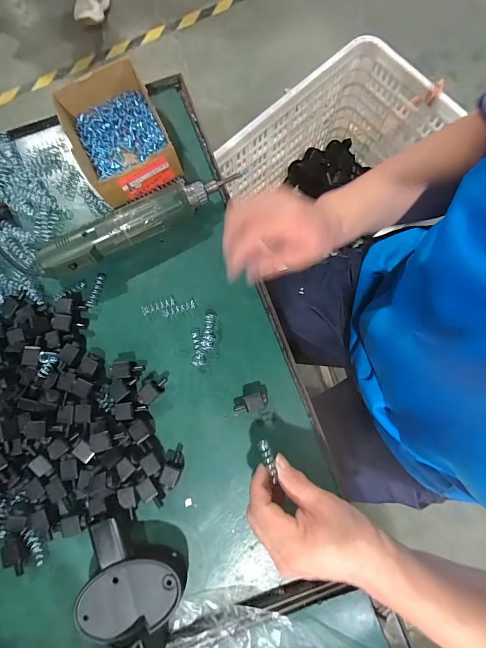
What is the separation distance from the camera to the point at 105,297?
1.340 ft

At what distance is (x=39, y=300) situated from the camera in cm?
40.3

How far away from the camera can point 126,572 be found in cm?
32.6

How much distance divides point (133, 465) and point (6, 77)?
1907 mm

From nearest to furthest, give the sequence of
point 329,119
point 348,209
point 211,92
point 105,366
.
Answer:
point 348,209 → point 105,366 → point 329,119 → point 211,92

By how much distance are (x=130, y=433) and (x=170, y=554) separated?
0.133m

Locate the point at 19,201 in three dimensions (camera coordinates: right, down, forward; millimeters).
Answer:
(-283, -155, 426)

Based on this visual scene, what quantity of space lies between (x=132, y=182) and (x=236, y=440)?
323 mm

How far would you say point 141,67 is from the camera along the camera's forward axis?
1477 millimetres

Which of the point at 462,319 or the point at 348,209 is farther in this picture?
the point at 348,209

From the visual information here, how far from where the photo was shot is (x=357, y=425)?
0.491 metres

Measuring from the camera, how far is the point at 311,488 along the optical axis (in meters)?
0.298

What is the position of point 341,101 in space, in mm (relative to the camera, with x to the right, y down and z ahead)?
(323, -730, 1103)

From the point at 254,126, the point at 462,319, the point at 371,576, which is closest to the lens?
the point at 462,319

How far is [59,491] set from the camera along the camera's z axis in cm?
35.6

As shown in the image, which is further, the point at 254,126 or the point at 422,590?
the point at 254,126

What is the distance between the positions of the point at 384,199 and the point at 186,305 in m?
0.244

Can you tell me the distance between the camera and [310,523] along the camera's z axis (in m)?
0.275

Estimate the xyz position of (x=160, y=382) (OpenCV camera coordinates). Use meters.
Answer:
(-0.092, 0.065, 0.378)

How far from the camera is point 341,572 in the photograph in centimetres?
27.7

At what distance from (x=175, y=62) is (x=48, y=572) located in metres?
1.955

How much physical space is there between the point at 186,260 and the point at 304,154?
38.21 inches

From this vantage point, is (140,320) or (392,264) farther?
(392,264)
